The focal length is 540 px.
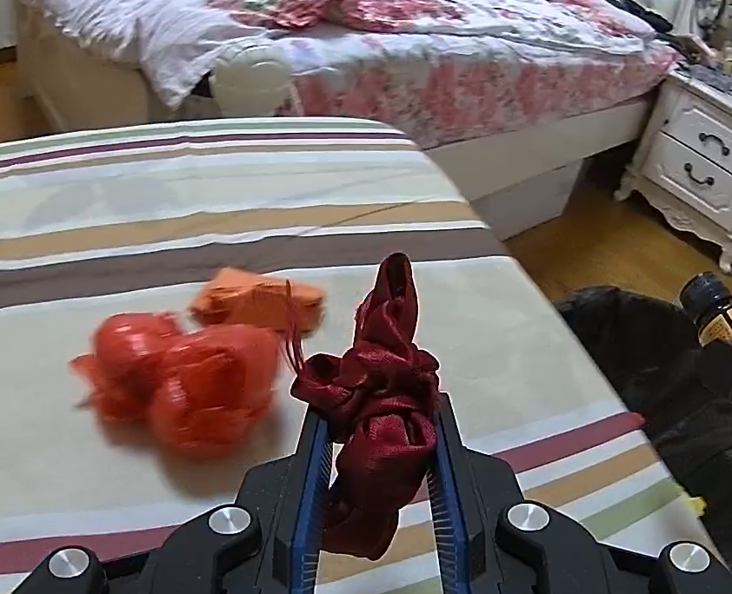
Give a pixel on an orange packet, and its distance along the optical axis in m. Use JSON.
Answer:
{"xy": [257, 303], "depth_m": 0.231}

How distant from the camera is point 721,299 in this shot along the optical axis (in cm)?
16.5

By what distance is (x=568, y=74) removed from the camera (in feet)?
3.583

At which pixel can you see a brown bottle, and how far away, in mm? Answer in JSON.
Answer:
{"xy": [722, 316], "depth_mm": 162}

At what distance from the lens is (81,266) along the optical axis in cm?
25.1

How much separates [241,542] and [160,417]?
0.358ft

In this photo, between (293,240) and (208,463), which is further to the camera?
(293,240)

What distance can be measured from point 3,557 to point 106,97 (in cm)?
100.2

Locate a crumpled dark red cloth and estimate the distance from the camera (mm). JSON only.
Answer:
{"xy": [383, 399], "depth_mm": 112}

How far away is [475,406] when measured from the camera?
0.751 ft

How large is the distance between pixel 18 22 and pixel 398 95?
1803mm

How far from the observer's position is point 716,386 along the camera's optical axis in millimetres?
155

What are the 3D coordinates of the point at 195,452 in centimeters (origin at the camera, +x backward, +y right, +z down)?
(-17.3, -5.9, 5.4)

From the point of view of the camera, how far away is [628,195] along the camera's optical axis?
1.821m

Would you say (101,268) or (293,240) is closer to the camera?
(101,268)

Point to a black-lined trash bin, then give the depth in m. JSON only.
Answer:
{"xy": [648, 346], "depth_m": 0.445}

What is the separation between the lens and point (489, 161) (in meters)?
1.104

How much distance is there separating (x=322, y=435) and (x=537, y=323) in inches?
7.95

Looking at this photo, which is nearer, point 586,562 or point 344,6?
point 586,562

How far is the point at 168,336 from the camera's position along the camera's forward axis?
18.9 cm

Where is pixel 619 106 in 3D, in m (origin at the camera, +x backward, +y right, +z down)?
(-1.432, 0.778, -0.585)
